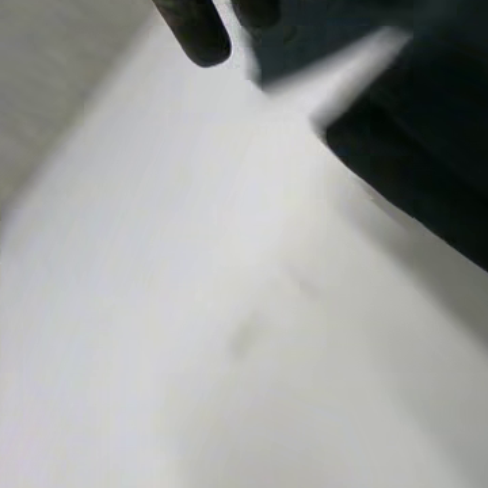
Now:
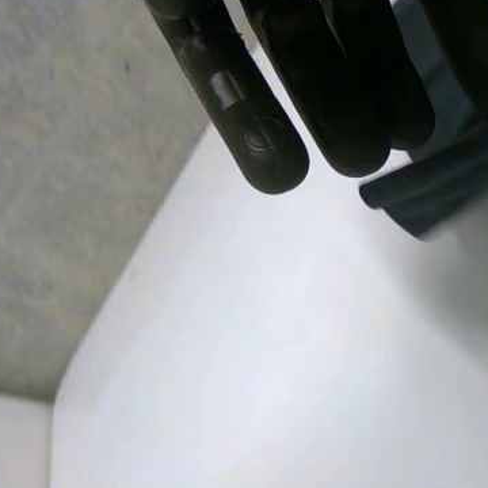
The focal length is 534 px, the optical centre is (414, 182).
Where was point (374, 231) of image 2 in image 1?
[232, 132]
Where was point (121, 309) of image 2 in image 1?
[55, 181]
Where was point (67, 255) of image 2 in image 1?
[10, 133]
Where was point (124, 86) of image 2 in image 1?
out of view
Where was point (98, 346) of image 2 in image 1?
[34, 208]
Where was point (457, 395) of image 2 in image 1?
[248, 218]
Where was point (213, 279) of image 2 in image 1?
[129, 160]
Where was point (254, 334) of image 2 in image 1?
[152, 193]
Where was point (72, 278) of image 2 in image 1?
[14, 153]
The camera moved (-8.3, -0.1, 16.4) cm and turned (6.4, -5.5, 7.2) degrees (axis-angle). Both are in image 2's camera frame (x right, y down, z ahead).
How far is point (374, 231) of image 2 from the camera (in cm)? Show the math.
In image 1: (232, 132)
Lens distortion: small
Without the rotation = (232, 132) rotated by (-6.4, 5.5, -7.2) degrees = (287, 212)
Disparity in x = 287 - 374 = -87 px
Pixels from centre = 287 - 414 = -127 px
Depth = (focal length * move right - pixels from centre * move ahead) / disparity = (534 * (-8.3) - (-127) * 16.4) / (-87) = (-4432.2 - (-2082.8)) / (-87) = -2349.4 / (-87) = 27.0 cm
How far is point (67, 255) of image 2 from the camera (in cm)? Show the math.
In image 1: (10, 133)
Lens distortion: too large to triangulate
Depth by eye ~ 55.1 cm
